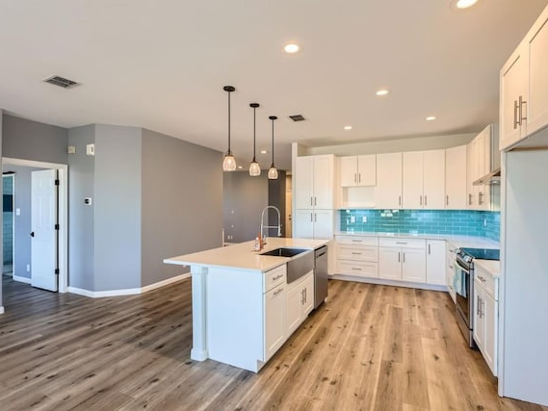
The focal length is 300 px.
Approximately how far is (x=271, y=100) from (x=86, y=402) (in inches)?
128

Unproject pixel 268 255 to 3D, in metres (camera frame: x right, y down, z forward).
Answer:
(-0.06, 0.54, 3.25)

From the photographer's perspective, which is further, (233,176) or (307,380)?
(233,176)

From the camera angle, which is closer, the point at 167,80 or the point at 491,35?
the point at 491,35

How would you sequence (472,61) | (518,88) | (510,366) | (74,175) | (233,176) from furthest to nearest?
(233,176) → (74,175) → (472,61) → (510,366) → (518,88)

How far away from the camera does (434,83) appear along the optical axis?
308 cm

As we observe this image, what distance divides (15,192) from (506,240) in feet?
23.6

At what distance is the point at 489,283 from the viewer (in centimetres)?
239

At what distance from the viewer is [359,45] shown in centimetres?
236

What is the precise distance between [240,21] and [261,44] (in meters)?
0.32

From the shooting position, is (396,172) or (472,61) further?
(396,172)

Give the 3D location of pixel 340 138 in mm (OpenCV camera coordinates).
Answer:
(1209, -1227, 5499)

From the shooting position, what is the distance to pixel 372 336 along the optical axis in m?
3.24

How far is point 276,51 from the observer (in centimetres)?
244

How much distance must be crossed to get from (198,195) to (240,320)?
3.89 m

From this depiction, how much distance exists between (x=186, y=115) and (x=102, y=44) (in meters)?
1.80

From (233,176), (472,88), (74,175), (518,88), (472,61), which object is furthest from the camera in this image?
(233,176)

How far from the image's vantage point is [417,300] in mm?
4453

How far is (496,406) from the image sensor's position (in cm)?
211

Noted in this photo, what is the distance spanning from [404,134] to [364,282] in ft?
8.87

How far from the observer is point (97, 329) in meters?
3.42

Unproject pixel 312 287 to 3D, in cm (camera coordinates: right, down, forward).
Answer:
(47, 101, 373)

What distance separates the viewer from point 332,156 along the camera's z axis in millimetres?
5491
